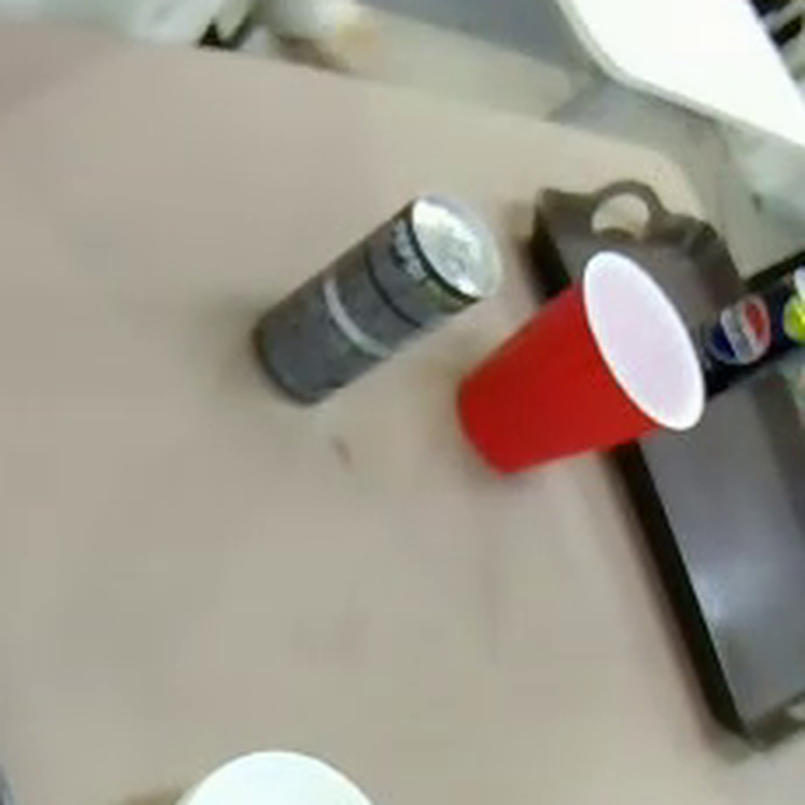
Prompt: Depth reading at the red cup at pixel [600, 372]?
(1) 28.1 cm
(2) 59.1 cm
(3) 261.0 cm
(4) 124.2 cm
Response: 2

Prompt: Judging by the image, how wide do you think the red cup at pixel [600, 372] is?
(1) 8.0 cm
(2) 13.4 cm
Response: 1

